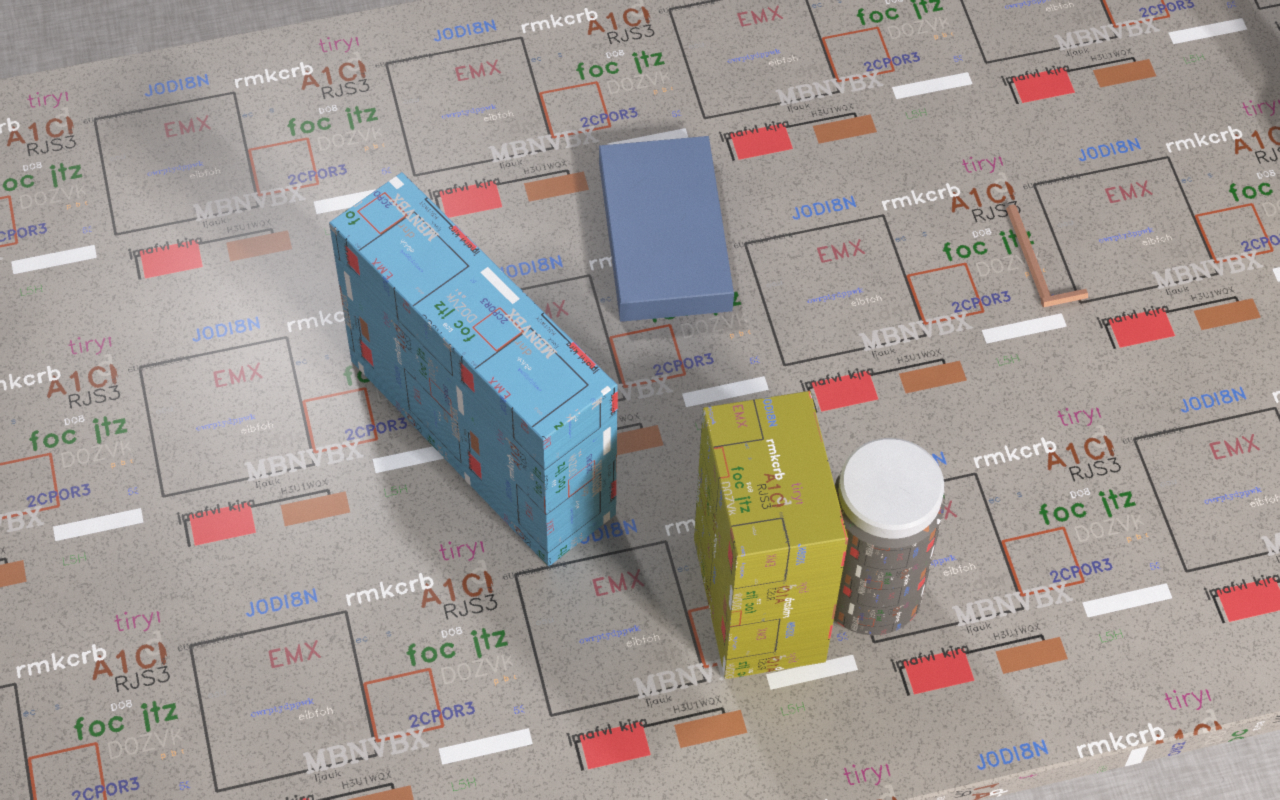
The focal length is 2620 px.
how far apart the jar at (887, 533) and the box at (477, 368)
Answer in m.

Approximately 0.26 m

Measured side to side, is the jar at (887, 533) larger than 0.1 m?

No

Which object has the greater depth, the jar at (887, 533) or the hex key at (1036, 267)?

The hex key

